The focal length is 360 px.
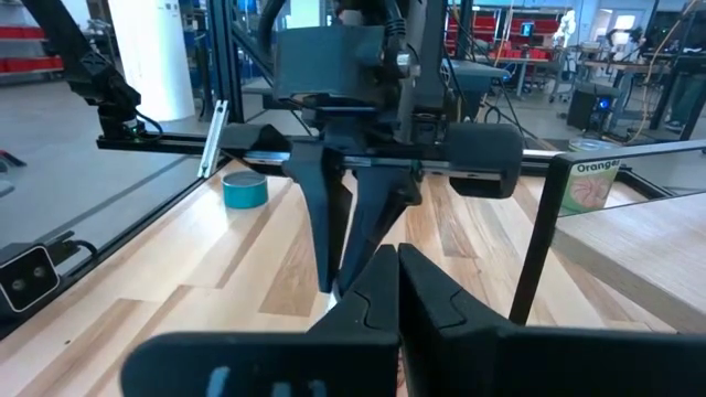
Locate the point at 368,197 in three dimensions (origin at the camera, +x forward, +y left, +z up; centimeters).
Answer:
(20.4, -0.6, 0.2)

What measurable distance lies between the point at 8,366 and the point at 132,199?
2.44 metres

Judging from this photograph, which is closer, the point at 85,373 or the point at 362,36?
the point at 362,36

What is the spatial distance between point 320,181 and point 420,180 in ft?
0.20

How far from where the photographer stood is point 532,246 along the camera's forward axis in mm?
182

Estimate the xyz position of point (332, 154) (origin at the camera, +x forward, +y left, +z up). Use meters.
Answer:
(0.220, 0.016, 0.029)

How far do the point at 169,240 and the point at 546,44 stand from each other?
4697 mm

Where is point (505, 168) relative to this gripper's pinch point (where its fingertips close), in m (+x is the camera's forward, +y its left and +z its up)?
(0.066, -0.062, 0.035)

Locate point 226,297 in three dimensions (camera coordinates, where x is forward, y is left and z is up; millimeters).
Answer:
(336, 124, -90)

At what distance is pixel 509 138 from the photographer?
17.7 cm

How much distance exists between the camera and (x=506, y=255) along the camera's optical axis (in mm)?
414

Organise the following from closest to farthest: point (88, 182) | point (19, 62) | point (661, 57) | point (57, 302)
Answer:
point (57, 302)
point (88, 182)
point (661, 57)
point (19, 62)

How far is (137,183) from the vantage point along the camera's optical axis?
8.506ft

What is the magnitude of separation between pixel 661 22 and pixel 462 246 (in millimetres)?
4689

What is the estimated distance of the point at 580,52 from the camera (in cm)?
384.8

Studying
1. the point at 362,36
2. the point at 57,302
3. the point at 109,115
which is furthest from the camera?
the point at 109,115

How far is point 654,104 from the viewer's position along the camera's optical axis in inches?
141.11

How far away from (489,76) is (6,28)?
6100 mm

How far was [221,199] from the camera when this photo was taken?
52.8 centimetres

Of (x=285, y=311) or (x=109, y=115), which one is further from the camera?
(x=109, y=115)

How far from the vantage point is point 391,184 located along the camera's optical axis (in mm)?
198

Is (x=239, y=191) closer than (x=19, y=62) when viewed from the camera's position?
Yes

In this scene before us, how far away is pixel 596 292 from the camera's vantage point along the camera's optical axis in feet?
1.17

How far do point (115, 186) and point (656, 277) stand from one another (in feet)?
9.89

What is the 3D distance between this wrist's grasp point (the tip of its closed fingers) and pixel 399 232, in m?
0.35

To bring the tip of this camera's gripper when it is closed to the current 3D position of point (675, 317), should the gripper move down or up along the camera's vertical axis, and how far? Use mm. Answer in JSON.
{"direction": "down", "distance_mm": 23}

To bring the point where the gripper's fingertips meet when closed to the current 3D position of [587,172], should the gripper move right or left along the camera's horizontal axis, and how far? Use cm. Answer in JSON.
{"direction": "right", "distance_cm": 9.7}
